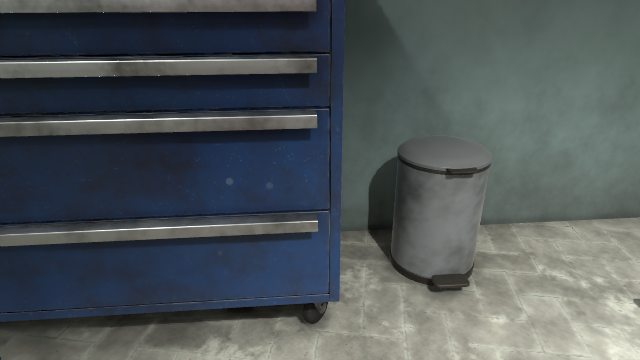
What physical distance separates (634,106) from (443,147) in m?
0.780

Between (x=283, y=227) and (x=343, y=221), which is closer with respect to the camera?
(x=283, y=227)

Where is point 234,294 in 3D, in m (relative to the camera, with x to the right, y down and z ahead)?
(-0.182, 0.244, 0.863)

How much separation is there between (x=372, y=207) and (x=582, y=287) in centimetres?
64.6

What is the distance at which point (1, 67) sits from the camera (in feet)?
2.038

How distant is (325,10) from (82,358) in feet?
2.961

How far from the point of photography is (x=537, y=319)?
1017 millimetres

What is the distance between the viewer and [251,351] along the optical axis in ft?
3.037

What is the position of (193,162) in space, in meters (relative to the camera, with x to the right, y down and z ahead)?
(-0.232, -0.032, 0.741)

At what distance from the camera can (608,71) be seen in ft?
4.190

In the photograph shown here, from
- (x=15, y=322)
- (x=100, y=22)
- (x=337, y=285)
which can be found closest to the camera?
(x=100, y=22)

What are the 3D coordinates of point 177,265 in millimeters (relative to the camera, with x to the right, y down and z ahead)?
(-290, 174, 823)

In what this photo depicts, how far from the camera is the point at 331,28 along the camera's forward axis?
2.208ft

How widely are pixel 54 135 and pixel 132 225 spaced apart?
0.667 ft

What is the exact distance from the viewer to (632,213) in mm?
1497

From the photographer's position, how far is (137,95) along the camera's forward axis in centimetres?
68.7

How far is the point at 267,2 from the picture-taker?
2.026 ft

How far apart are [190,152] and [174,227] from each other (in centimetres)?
14.4

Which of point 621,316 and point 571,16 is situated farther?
point 571,16

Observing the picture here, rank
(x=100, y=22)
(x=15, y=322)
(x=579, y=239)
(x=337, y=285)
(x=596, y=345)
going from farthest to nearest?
(x=579, y=239) > (x=15, y=322) > (x=596, y=345) > (x=337, y=285) > (x=100, y=22)

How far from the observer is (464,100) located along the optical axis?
1274 mm

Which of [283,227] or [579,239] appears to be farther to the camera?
[579,239]

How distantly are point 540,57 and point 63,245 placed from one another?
1.355m
